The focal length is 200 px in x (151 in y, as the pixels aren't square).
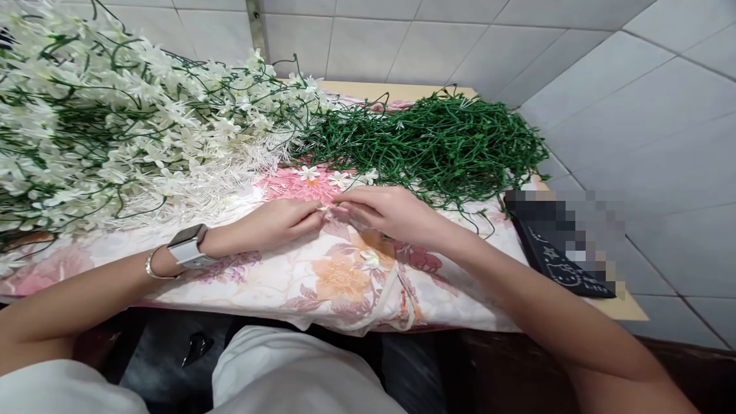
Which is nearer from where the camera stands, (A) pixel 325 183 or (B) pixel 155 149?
(B) pixel 155 149

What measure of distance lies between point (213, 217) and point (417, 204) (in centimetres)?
24.0

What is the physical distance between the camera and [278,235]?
18.8 centimetres

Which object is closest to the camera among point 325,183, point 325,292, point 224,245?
point 224,245

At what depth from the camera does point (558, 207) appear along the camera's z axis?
0.376 m

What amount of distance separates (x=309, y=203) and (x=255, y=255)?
0.108 m

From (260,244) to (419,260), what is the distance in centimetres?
19.2

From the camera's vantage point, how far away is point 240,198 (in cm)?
24.7

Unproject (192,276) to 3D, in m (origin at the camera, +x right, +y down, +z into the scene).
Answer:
(-0.192, 0.105, 0.182)

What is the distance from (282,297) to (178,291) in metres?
0.116

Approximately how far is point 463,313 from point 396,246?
0.110m

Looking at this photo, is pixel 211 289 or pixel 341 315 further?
pixel 341 315

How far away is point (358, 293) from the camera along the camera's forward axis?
0.761 ft

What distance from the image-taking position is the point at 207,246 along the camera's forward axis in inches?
6.27

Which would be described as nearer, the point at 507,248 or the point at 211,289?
the point at 211,289

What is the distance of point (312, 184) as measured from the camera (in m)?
0.296

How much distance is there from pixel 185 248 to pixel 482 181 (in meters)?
0.405

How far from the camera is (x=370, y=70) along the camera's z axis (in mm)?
496

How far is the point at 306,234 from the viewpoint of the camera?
0.252 meters

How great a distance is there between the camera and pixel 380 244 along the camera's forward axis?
0.272 metres

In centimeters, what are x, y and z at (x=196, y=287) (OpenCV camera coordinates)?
(-18.4, 11.9, 17.9)

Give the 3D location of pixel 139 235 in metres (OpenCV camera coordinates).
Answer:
(-0.279, 0.048, 0.181)

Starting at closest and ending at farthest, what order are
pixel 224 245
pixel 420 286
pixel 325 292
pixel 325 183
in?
pixel 224 245
pixel 325 292
pixel 420 286
pixel 325 183
